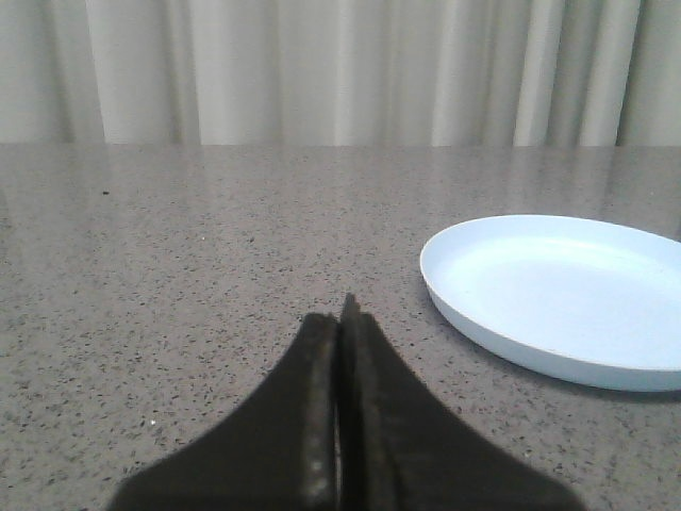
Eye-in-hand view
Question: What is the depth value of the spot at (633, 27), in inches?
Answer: The depth is 25.8 in.

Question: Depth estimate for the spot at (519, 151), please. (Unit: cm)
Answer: It's about 67.3 cm away.

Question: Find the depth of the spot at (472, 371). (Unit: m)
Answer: Estimated at 0.254 m.

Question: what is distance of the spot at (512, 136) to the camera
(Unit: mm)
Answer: Roughly 711 mm.

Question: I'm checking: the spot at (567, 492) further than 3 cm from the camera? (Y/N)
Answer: Y

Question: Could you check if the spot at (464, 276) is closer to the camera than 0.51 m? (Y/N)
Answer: Y

